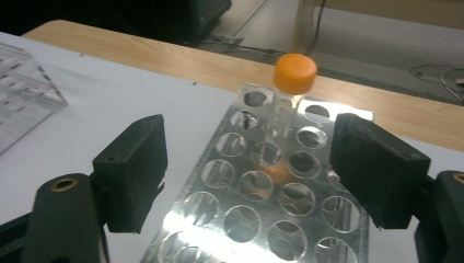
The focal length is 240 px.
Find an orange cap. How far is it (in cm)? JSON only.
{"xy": [296, 71], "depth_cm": 11.6}
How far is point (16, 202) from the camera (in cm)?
21.3
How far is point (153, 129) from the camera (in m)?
0.086
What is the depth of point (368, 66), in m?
1.448
